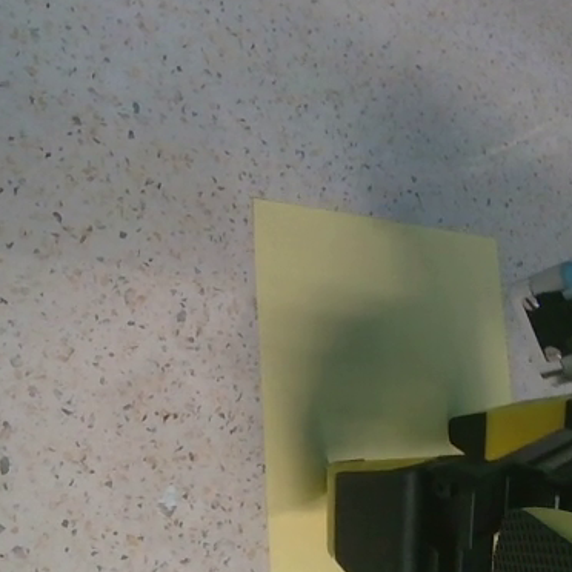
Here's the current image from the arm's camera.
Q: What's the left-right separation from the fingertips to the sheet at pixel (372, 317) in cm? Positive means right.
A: 7.9
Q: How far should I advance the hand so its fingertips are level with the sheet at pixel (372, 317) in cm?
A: 19.8
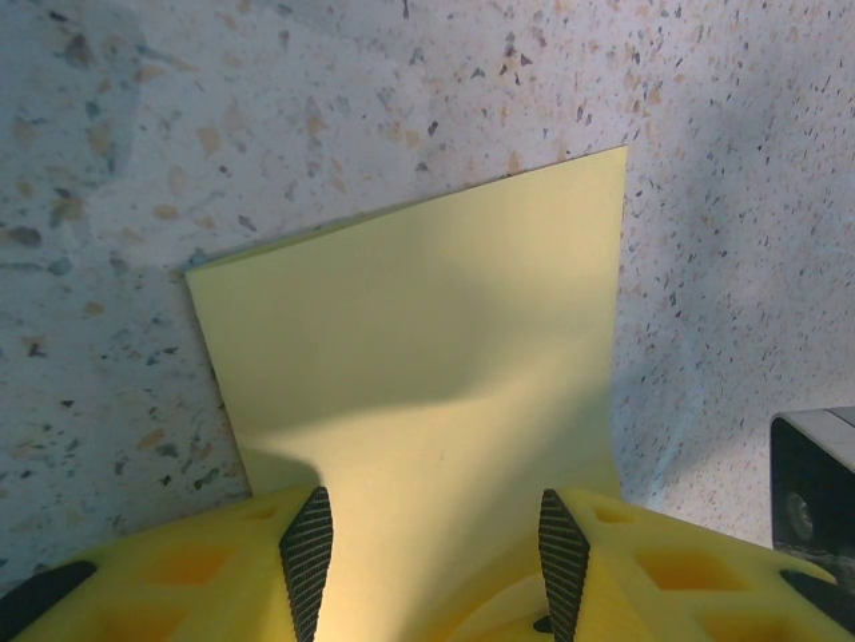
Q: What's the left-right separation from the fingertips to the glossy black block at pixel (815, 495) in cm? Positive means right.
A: 7.8
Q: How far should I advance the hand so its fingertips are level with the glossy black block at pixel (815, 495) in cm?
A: 1.2
